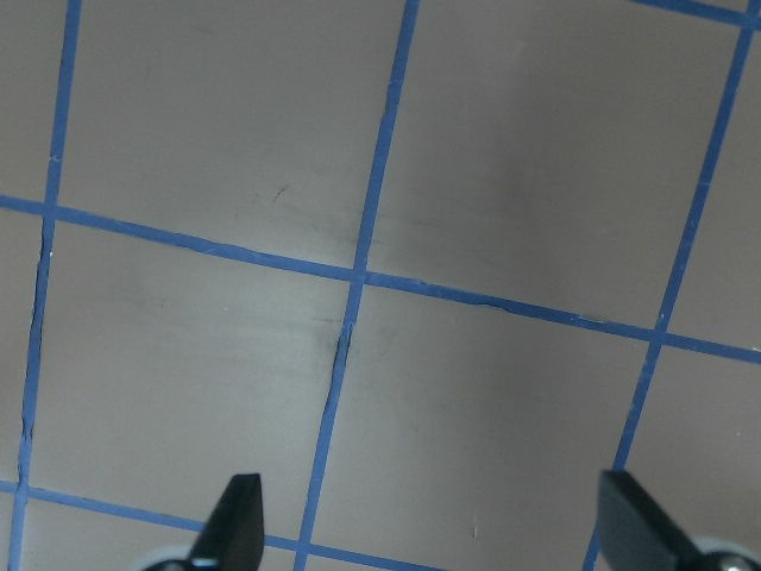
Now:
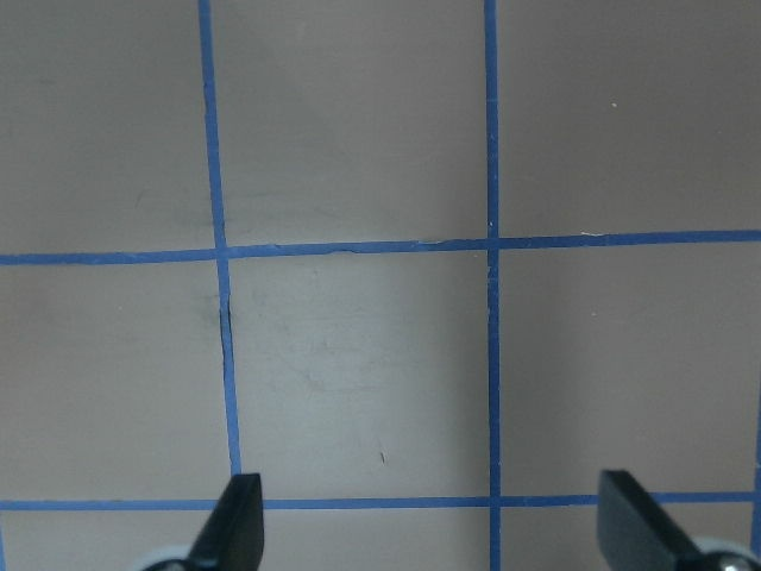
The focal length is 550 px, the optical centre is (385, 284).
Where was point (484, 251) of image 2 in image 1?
[646, 343]
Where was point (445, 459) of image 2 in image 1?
[539, 548]
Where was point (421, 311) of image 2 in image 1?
[560, 389]
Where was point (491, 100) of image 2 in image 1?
[703, 183]
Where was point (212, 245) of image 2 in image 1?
[349, 265]
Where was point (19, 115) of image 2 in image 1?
[161, 61]
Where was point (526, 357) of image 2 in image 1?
[655, 462]
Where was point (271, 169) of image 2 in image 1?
[440, 197]
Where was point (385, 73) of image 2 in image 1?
[598, 123]
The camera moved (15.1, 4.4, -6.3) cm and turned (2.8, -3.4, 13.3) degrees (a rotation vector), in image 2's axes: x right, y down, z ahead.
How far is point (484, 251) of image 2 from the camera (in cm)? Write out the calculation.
In image 1: (646, 343)
Lens distortion: small
Corrected for the turn = (646, 343) rotated by (-2.8, 3.4, -13.3) degrees = (698, 305)
Disparity in x = 698 - 484 = 214 px
Pixels from centre = 698 - 385 = 313 px
Depth = (focal length * move right - pixels from centre * move ahead) / disparity = (550 * 15.1 - 313 * (-6.3)) / 214 = (8305 - (-1971.9)) / 214 = 10276.9 / 214 = 48.0 cm
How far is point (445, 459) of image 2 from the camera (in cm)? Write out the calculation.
In image 1: (539, 548)
Lens distortion: small
Corrected for the turn = (539, 548) rotated by (-2.8, 3.4, -13.3) degrees = (642, 539)
Disparity in x = 642 - 445 = 197 px
Pixels from centre = 642 - 385 = 257 px
Depth = (focal length * move right - pixels from centre * move ahead) / disparity = (550 * 15.1 - 257 * (-6.3)) / 197 = (8305 - (-1619.1)) / 197 = 9924.1 / 197 = 50.4 cm
